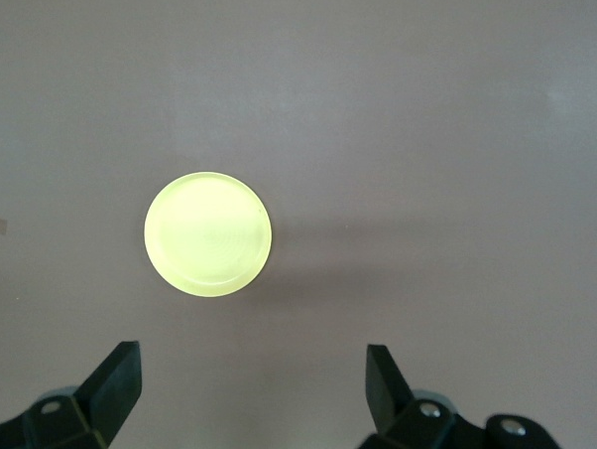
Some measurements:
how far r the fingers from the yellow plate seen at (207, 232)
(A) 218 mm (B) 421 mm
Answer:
(B) 421 mm
